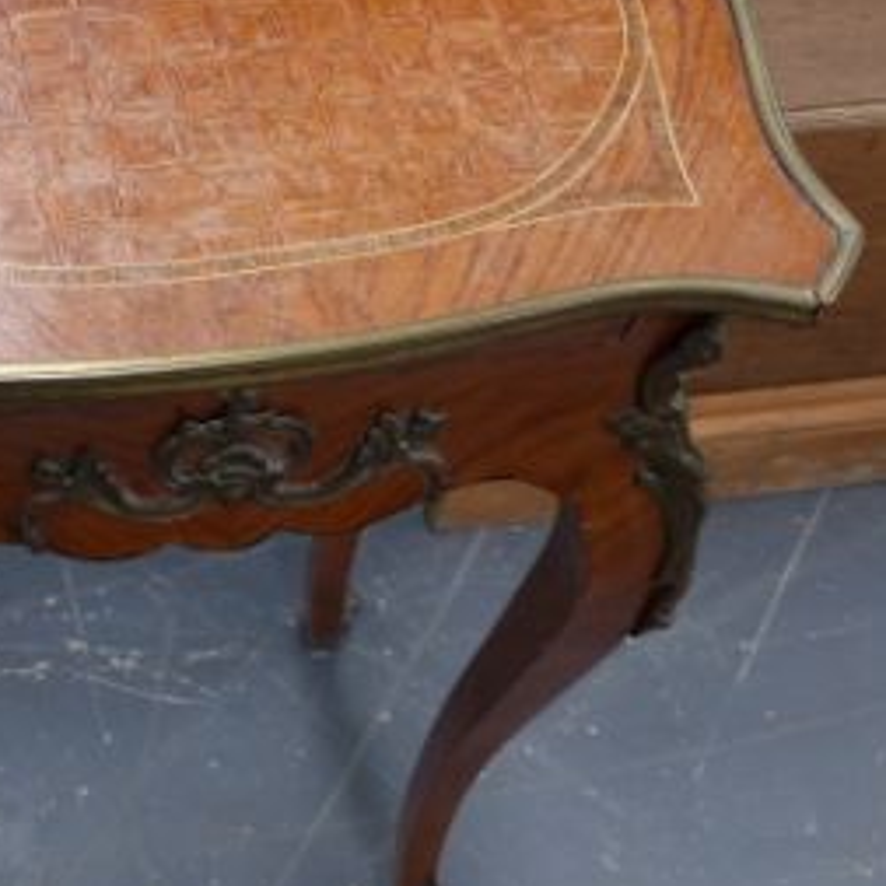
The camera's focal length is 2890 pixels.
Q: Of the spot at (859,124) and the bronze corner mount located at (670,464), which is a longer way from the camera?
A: the spot at (859,124)
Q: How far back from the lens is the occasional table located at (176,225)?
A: 44.8 inches
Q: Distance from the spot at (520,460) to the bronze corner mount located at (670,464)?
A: 2.6 inches
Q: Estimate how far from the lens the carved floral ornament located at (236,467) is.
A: 45.5 inches
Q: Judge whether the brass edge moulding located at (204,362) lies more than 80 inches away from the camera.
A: no
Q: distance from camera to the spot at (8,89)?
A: 46.5 inches
